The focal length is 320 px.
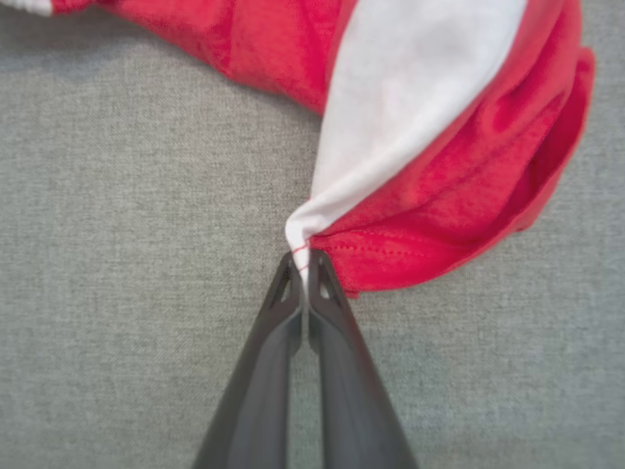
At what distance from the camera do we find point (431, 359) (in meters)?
0.09

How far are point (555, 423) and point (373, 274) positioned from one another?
66mm

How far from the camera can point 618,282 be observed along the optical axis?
0.09m

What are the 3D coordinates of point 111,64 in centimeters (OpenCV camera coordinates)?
(-6.8, -5.7, 10.2)

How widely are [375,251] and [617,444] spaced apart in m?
0.09

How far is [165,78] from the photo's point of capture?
3.98 inches

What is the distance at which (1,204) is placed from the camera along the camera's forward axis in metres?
0.10

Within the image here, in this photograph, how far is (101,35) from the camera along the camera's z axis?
10.4 centimetres

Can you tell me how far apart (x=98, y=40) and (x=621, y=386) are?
0.20 m

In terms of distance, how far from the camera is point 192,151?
97 millimetres

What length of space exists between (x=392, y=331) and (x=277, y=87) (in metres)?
0.08

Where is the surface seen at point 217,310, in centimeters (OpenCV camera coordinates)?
(-2.8, 2.2, 9.3)

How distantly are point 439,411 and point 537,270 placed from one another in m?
0.05

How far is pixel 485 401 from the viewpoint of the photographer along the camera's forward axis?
92 millimetres

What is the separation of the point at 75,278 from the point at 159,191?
3.7 cm

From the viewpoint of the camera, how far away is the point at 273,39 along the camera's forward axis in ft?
0.31

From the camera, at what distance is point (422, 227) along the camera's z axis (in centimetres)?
9.0

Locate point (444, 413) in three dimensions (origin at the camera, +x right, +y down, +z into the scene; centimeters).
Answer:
(3.7, 5.0, 9.2)
